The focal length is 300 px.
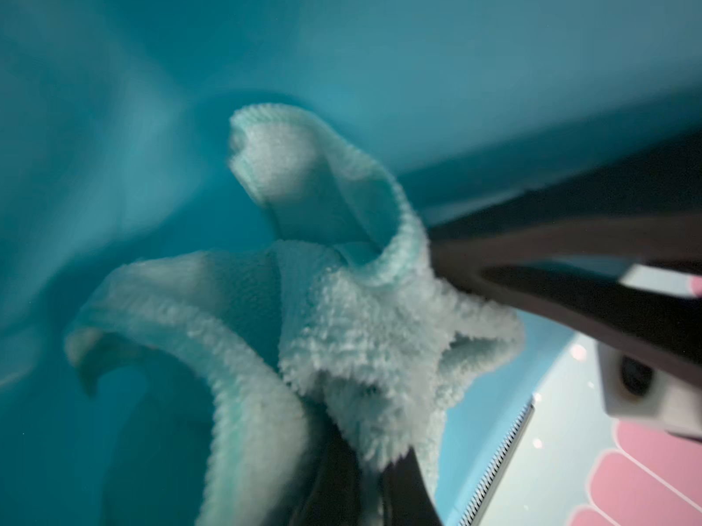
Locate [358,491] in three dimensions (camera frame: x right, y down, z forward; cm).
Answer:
(0.2, 4.5, 6.3)

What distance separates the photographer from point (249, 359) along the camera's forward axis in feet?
0.245

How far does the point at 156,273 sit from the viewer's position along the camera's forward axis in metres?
0.089

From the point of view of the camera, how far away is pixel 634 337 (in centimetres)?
6.5

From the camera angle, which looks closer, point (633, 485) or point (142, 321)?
point (142, 321)

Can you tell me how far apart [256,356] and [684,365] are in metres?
0.098

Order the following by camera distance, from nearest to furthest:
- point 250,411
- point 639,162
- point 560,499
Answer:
1. point 639,162
2. point 250,411
3. point 560,499

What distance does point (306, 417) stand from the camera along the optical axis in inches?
3.03

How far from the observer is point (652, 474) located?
0.549 meters

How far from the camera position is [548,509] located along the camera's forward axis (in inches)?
21.42

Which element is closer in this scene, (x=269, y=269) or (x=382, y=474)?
(x=382, y=474)

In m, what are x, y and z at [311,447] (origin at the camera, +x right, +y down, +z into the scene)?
(-0.010, 0.044, 0.077)

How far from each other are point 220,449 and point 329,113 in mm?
77

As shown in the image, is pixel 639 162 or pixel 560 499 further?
pixel 560 499

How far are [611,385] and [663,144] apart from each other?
11.3 centimetres

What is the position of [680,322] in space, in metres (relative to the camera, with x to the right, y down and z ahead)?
(0.076, 0.013, 0.065)

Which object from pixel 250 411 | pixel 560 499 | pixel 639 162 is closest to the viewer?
pixel 639 162

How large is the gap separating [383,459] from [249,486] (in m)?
0.031

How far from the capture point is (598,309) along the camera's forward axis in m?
0.069

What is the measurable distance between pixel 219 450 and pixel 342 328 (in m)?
0.037

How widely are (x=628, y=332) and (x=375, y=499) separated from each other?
68 mm

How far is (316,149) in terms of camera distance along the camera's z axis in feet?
0.252

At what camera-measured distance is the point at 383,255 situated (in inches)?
2.78
